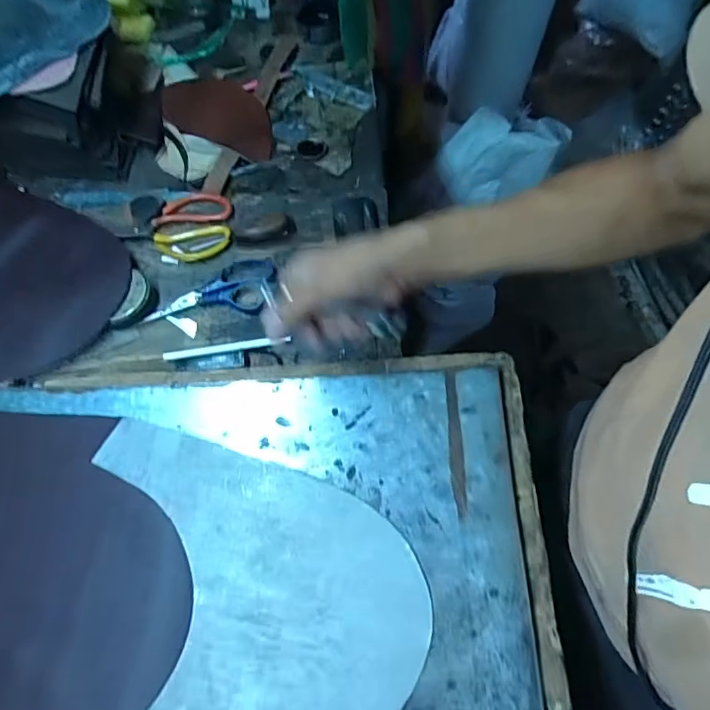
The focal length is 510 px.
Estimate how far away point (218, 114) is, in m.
0.765
